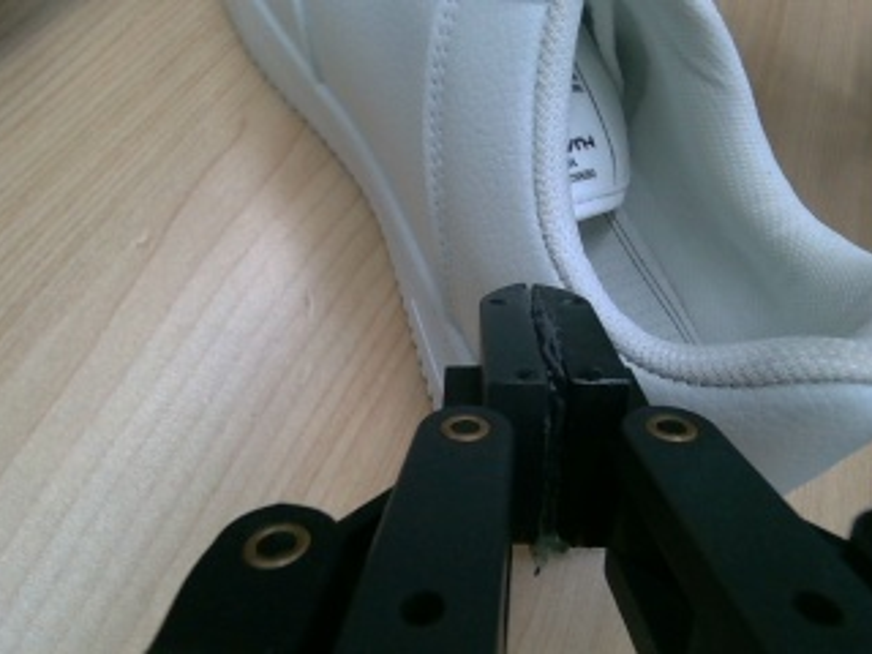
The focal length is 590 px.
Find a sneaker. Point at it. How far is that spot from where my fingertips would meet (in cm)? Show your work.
Where the fingertips would meet: pixel (524, 337), depth: about 11.2 cm
Sneaker: pixel (540, 129), depth: about 12.5 cm
Ahead = object depth - fingertip depth = 12.5 - 11.2 = 1.3 cm
Right of the fingertips: about 0.5 cm
Down from the fingertips: about -4.4 cm
Total distance = sqrt(ahead^2 + right^2 + down^2) = sqrt(1.3^2 + 0.5^2 + (-4.4)^2) = 4.6 cm
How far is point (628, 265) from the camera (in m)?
0.189
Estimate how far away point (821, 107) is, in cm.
29.8
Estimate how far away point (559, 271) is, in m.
0.126
